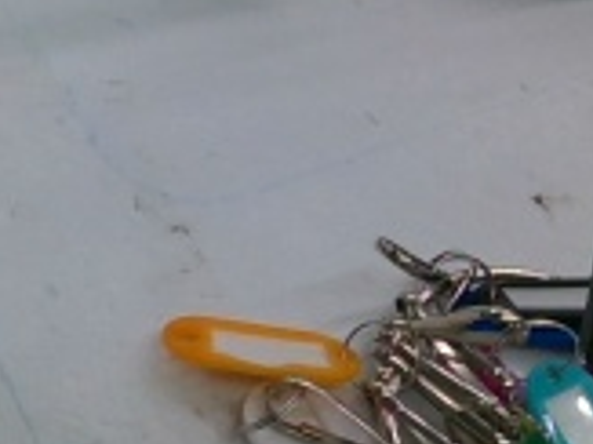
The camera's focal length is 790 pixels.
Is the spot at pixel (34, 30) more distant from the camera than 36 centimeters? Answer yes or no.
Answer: no
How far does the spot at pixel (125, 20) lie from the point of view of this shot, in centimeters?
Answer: 28.4 centimeters
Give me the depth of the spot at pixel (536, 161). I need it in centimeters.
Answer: 27.6 centimeters
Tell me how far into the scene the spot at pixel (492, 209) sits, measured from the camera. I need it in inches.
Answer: 10.1 inches
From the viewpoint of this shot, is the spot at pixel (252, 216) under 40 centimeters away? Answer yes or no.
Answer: yes
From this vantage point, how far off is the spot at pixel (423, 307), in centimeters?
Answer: 21.3 centimeters
